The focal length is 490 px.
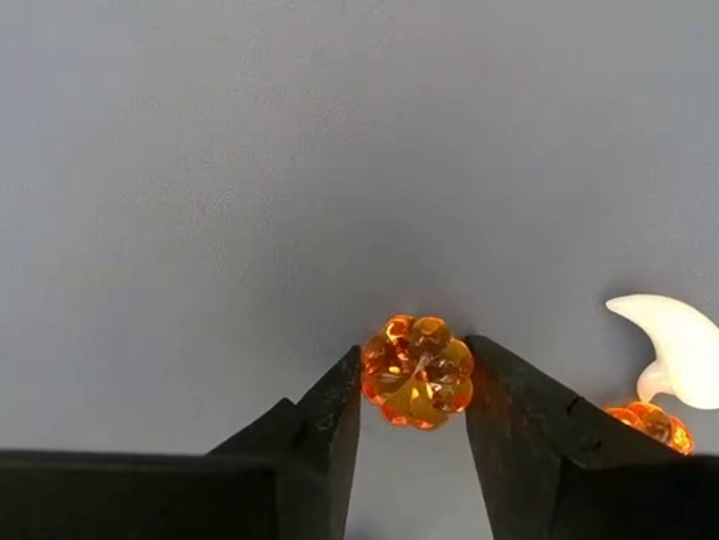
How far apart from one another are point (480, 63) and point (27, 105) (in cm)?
9.0

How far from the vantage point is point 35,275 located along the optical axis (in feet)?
0.32

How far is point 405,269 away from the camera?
106 millimetres

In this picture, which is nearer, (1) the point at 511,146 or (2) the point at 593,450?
(2) the point at 593,450

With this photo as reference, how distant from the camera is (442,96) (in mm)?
100

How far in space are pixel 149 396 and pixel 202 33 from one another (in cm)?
7.7

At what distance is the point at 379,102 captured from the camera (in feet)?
0.32

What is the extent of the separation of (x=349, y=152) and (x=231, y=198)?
0.086 ft

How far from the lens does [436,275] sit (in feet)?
0.35

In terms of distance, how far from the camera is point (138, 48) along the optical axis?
0.09 m

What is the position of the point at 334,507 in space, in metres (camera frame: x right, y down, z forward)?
(-0.003, 0.033, 0.067)

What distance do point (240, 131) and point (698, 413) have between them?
127 mm

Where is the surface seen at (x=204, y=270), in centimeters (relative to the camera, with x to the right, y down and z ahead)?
(-3.3, 0.0, 10.2)

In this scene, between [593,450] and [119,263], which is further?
[119,263]

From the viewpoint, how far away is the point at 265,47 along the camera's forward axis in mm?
95

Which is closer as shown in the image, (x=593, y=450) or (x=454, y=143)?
(x=593, y=450)

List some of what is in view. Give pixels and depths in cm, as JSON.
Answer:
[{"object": "small orange pumpkin trinket", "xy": [417, 369], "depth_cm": 9.7}, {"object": "white ghost trinket", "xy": [689, 353], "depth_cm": 10.6}]

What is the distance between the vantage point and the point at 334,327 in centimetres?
10.7
